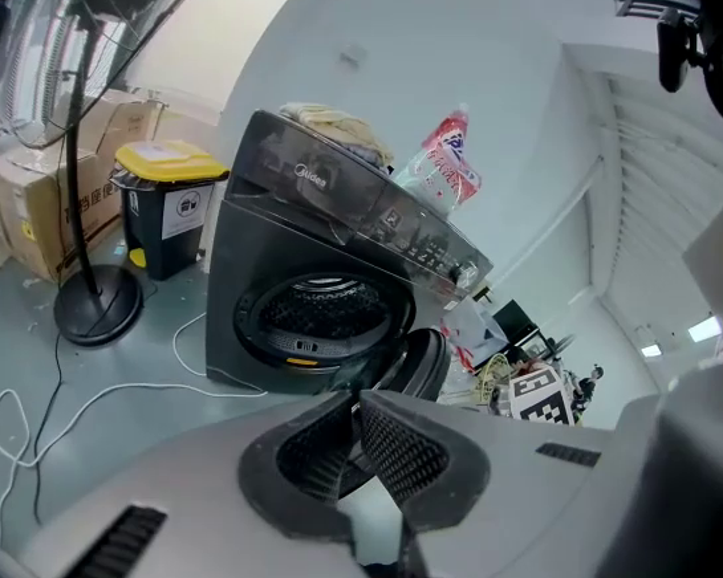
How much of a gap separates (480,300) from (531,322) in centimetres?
86.4

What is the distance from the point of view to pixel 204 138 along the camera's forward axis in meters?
0.62

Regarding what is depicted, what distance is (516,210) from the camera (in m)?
1.26

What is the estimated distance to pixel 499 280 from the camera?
1810 mm

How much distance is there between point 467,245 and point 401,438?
0.41m

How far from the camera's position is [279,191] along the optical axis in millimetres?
253

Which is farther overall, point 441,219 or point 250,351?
point 250,351

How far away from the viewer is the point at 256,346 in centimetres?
51.4

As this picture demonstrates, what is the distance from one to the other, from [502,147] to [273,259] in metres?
1.40

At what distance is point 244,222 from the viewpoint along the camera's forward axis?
0.889ft

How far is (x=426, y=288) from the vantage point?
442mm

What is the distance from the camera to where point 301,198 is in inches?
10.46

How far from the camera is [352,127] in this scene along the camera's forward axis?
0.36 m

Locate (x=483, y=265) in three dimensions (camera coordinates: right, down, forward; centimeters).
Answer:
(30.1, -5.8, 45.4)

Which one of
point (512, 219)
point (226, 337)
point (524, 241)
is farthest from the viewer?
point (524, 241)

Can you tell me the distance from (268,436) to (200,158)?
100.1 centimetres

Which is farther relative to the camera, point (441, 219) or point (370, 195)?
point (441, 219)

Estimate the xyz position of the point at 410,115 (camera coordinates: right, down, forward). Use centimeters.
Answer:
(23.7, -81.0, 76.1)

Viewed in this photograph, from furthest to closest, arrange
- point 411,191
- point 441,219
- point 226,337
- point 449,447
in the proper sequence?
point 226,337 > point 411,191 > point 441,219 > point 449,447

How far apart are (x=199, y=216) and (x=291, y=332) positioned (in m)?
0.70

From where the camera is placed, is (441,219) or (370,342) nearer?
(441,219)

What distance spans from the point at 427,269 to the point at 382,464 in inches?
14.46

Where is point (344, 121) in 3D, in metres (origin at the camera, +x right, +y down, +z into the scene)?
(-0.031, -0.344, 0.340)
